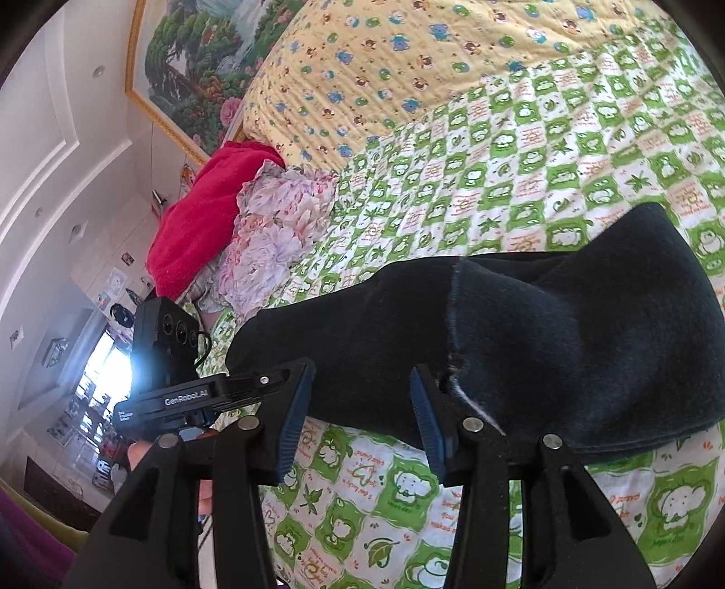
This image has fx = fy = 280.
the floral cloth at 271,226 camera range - 627 millimetres
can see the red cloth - Y
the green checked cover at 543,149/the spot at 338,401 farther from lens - the green checked cover at 543,149
